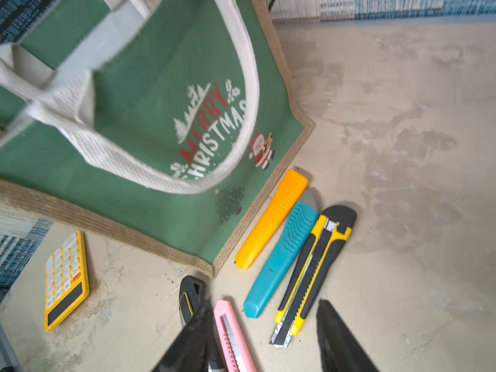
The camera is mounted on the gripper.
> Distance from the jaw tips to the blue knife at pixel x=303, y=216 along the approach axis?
174 mm.
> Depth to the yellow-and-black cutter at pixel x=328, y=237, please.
259 mm.
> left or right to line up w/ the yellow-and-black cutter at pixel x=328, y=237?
Right.
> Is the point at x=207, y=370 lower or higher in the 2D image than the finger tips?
Lower.
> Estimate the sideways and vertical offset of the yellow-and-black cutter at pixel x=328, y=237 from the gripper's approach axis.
Right by 70 mm, down by 76 mm.
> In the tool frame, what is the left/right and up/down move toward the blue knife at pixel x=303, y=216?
Right by 46 mm, down by 68 mm.
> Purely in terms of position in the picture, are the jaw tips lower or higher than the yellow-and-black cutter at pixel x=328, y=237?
Lower.
